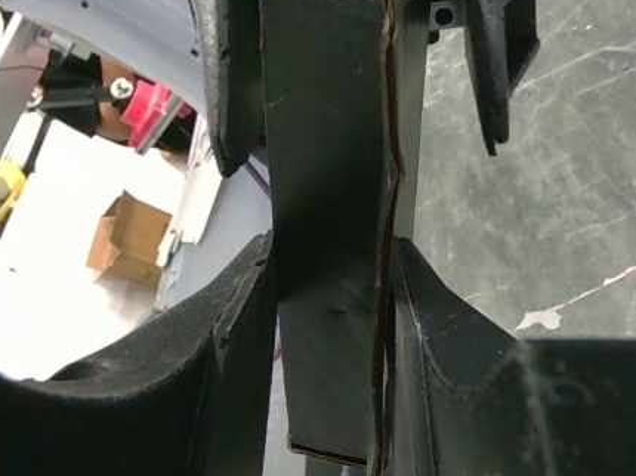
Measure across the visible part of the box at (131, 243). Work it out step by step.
Actual size ≈ 35.0 cm
Opposite edges: (121, 277), (144, 202)
Size in pixels = √((144 - 121)² + (277 - 202)²) = 78 px
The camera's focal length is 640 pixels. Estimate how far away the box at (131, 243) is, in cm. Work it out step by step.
Depth = focal length · actual size / size in pixels = 640 · 35.0 / 78 = 287.2 cm
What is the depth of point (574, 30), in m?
0.473
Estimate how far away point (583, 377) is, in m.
0.033
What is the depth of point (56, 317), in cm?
283.1
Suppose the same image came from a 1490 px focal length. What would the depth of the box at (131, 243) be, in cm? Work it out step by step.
Depth = focal length · actual size / size in pixels = 1490 · 35.0 / 78 = 668.6 cm
